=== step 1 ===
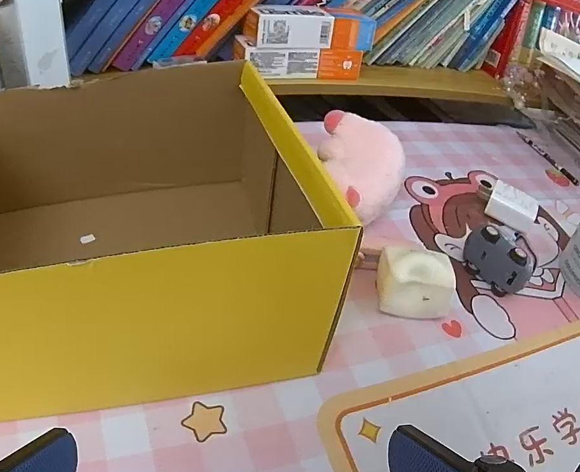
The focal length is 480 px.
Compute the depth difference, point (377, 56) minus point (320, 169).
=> 37.1cm
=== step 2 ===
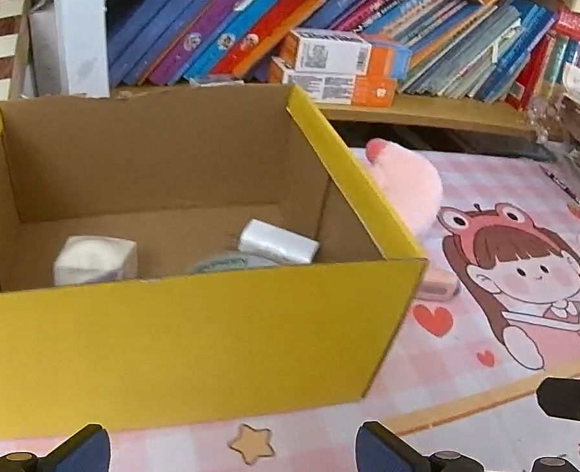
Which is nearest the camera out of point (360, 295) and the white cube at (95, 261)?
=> point (360, 295)
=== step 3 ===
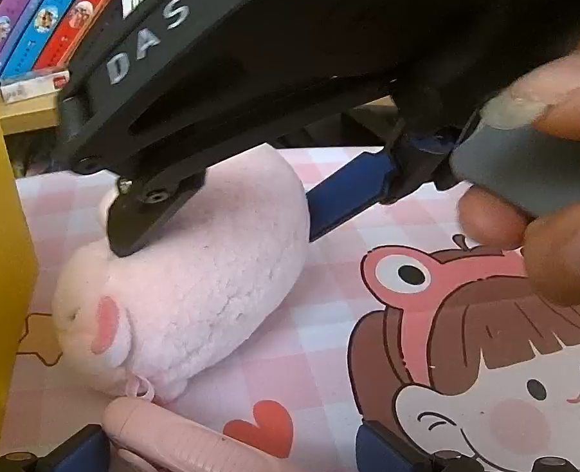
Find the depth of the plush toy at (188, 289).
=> 14.3cm
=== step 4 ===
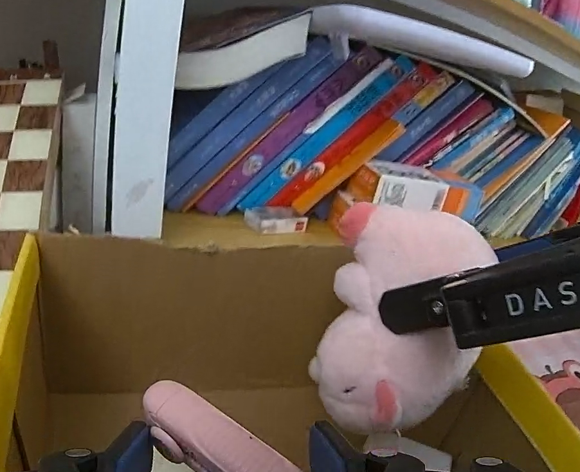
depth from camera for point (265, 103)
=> 44.5cm
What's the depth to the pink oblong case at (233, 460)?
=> 12.2cm
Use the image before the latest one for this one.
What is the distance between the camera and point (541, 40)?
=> 8.6cm
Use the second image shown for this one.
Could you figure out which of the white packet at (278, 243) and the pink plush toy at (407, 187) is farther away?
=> the pink plush toy
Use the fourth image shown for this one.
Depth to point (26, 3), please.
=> 48.2cm
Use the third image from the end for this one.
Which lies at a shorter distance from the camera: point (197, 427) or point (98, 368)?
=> point (98, 368)
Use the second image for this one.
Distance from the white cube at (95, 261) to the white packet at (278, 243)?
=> 12.4cm
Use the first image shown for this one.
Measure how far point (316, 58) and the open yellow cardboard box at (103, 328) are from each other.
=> 43.1cm
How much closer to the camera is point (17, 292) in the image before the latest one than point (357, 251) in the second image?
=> 9.7cm
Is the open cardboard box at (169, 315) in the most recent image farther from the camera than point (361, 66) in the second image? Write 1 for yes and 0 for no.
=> 0
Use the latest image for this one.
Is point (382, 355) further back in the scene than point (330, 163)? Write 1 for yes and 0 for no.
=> 0
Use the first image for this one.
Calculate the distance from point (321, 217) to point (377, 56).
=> 45.5cm
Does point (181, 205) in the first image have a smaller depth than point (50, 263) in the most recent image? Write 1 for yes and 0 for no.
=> 0
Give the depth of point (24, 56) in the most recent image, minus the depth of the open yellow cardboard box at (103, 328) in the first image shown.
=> 30.1cm
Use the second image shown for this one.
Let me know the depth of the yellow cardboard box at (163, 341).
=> 20.4cm
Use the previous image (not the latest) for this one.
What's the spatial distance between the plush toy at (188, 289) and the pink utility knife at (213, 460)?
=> 5.2cm
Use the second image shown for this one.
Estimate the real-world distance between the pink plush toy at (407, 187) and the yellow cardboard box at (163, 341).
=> 25.4cm
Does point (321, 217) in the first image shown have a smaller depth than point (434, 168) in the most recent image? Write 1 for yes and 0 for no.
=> 1
